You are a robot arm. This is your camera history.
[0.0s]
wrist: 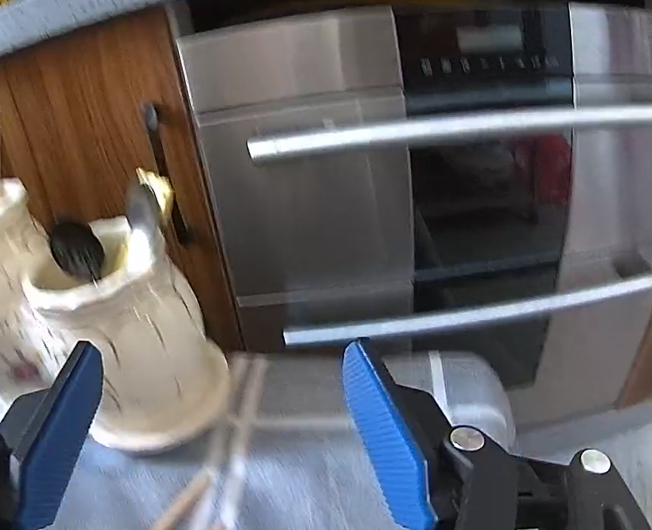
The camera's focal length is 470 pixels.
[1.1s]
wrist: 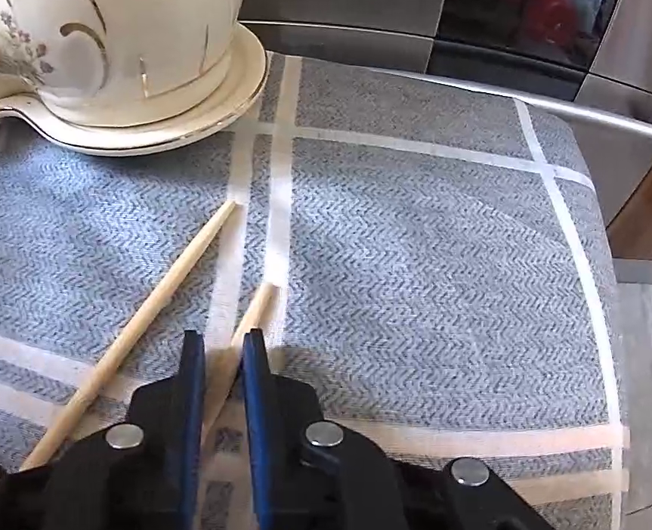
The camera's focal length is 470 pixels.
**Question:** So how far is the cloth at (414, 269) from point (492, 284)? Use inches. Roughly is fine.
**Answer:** That's roughly 1 inch.

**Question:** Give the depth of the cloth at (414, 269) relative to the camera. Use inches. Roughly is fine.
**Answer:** Approximately 6 inches.

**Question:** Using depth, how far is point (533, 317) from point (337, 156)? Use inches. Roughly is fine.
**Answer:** They're about 4 inches apart.

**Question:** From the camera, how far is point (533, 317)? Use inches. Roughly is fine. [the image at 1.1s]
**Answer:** Somewhere near 6 inches.

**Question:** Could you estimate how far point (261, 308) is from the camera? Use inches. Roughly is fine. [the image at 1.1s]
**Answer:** 5 inches from the camera.

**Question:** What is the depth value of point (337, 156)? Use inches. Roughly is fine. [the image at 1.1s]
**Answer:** That's 7 inches.

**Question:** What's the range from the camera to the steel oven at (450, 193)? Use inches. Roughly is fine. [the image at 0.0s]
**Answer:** About 18 inches.

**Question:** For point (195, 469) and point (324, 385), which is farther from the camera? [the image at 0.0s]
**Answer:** That would be point (324, 385).

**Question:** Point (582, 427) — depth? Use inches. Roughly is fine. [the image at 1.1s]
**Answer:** About 5 inches.

